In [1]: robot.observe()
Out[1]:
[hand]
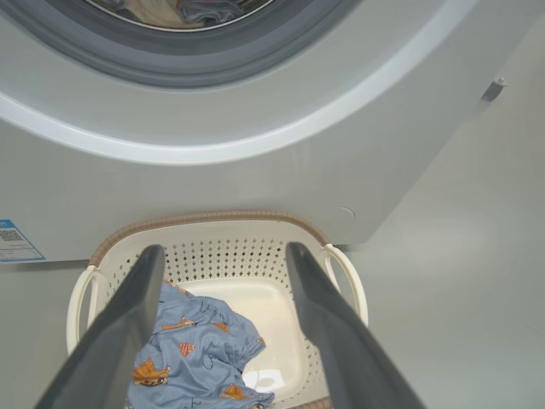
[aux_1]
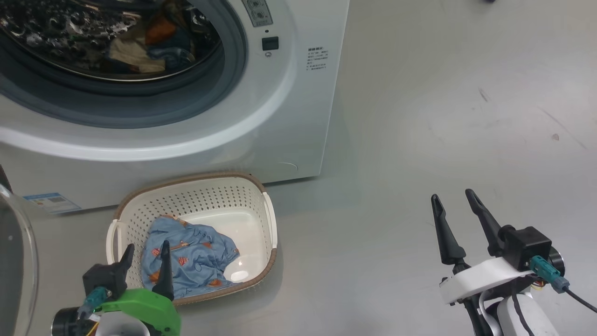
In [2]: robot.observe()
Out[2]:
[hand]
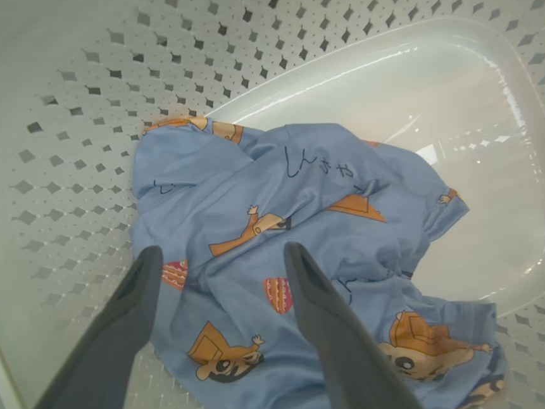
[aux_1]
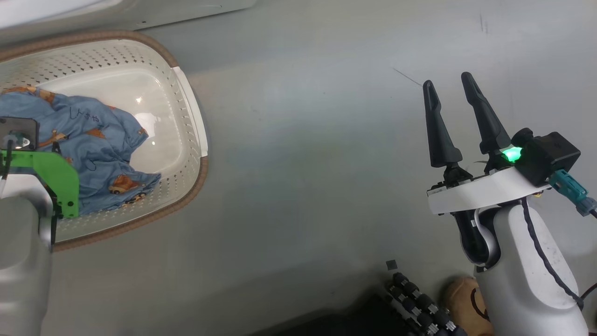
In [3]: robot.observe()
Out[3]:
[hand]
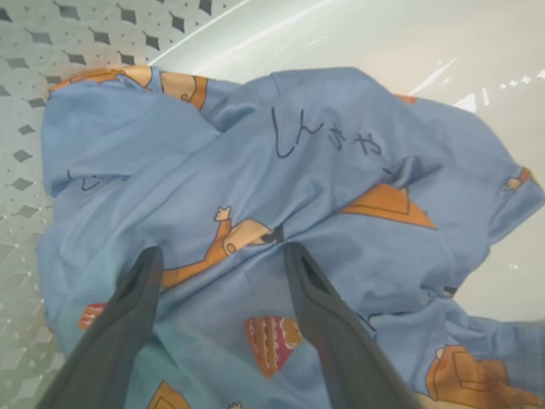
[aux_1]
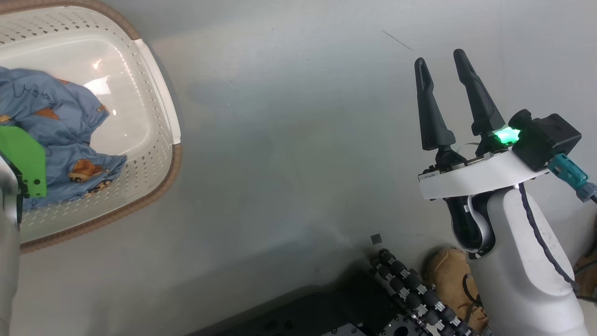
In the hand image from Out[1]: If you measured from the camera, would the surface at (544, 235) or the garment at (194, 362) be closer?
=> The garment at (194, 362).
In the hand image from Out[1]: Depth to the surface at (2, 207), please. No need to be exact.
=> Approximately 11 inches.
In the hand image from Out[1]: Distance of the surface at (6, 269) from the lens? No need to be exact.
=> Approximately 14 inches.
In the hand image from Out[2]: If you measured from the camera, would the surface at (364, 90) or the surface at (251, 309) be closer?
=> The surface at (251, 309).
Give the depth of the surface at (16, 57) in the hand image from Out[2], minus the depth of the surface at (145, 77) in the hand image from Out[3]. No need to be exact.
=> -1 inch.
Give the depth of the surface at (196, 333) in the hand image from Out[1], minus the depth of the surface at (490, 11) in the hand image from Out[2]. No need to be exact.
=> 8 inches.
